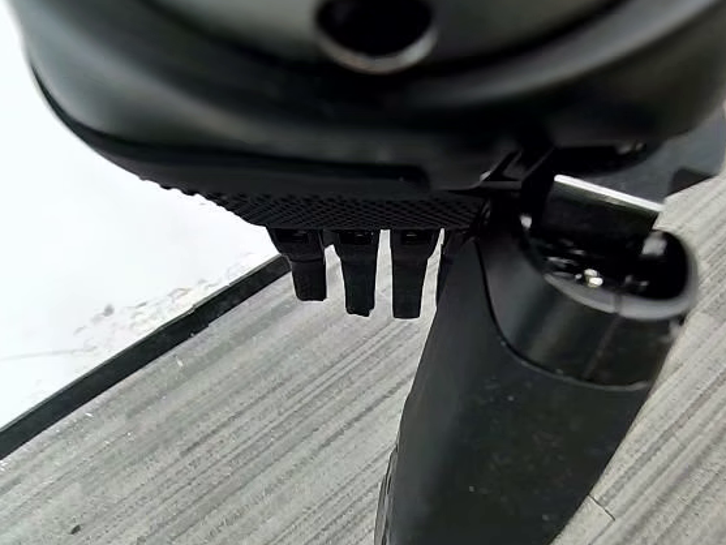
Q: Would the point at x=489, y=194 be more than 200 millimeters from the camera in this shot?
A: nope
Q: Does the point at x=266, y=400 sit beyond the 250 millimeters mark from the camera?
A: yep
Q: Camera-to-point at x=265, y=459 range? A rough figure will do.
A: 564 millimeters
